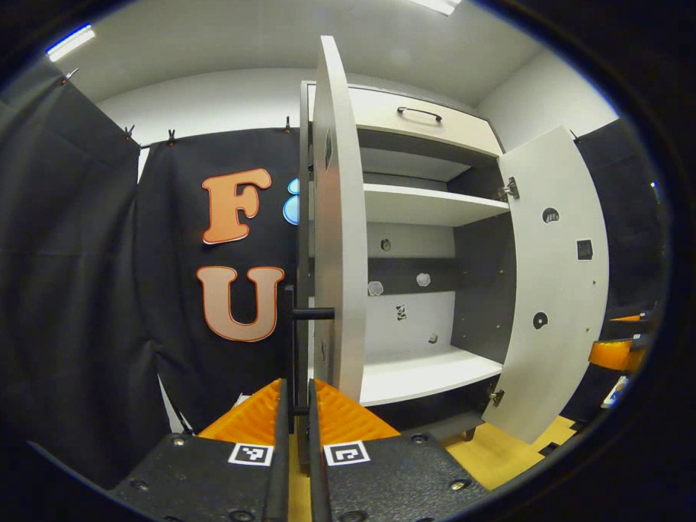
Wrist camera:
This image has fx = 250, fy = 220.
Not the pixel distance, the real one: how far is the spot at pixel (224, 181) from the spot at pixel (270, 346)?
0.610 m
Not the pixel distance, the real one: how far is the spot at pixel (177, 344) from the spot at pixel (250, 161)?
0.738 m
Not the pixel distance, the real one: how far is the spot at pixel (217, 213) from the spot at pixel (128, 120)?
0.913 m
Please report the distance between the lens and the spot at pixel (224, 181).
0.671 m
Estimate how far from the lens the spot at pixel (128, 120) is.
0.627 m
